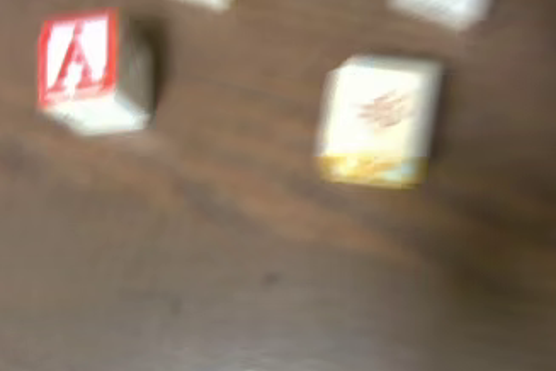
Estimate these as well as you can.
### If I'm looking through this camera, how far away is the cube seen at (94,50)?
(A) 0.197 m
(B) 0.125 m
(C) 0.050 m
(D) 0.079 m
A

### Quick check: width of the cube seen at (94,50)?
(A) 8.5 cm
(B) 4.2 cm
B

